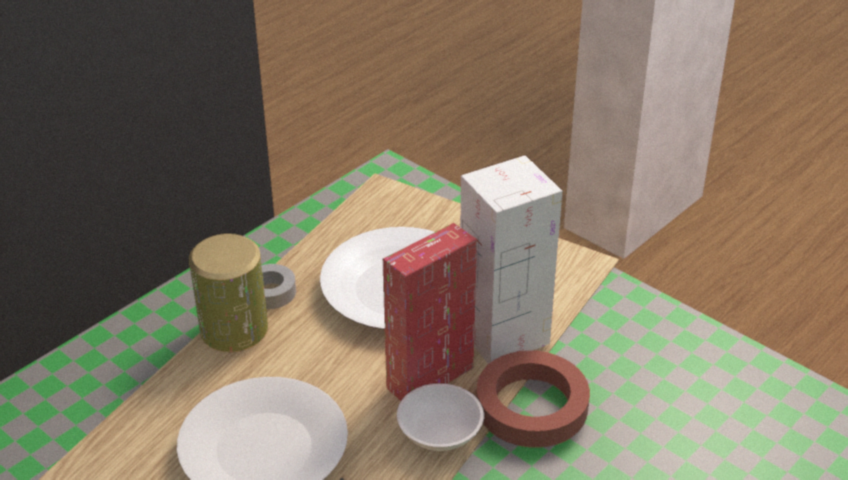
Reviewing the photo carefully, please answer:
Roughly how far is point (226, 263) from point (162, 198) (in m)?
0.504

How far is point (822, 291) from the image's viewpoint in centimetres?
261.3

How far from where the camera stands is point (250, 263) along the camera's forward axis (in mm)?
1289

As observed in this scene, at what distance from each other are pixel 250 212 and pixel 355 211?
0.412 m

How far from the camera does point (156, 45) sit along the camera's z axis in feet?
5.350

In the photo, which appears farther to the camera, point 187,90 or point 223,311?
point 187,90

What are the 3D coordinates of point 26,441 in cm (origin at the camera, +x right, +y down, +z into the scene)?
(-39.7, 20.1, 124.7)

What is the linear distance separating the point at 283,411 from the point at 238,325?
4.38 inches

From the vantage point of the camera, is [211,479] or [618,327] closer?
[211,479]

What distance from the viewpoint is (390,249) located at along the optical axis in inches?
57.74

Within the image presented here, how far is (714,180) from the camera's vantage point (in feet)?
9.607

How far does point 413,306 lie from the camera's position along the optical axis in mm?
1201

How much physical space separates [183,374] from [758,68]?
2394mm

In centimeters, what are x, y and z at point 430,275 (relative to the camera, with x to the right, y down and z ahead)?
(0.6, 3.4, 119.4)

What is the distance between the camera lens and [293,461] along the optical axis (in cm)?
121.6

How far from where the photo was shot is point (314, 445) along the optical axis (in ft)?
4.036

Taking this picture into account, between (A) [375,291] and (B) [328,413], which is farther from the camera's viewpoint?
(A) [375,291]
